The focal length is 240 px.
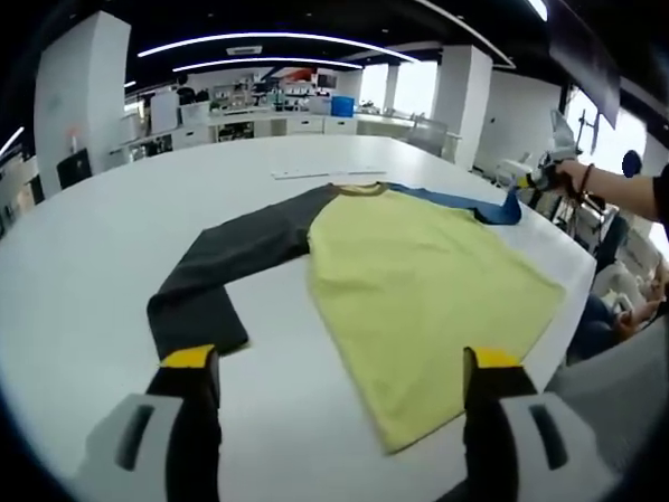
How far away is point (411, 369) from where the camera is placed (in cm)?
17.4

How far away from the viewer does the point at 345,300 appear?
23.4 cm

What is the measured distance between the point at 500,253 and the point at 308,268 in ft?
1.043

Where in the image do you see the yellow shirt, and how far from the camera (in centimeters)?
[417,285], 25.9 centimeters

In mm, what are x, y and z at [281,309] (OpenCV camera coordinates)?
(-52, 56, 221)

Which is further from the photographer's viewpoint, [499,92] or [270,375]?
[499,92]

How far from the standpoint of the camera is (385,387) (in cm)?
16.1

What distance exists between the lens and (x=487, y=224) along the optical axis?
0.420 meters

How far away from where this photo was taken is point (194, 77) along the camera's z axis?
4.210 metres

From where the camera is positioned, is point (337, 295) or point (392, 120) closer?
point (337, 295)

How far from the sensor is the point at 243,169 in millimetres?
559

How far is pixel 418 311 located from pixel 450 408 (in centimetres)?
10.8

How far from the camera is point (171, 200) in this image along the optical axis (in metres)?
0.399

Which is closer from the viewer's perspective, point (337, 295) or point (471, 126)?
point (337, 295)

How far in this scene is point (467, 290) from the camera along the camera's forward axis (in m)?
0.256

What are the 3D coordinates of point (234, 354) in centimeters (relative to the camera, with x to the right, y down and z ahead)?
(-8.5, 8.8, 17.4)

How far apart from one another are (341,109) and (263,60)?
4.856m

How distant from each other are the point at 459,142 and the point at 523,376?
463.5cm
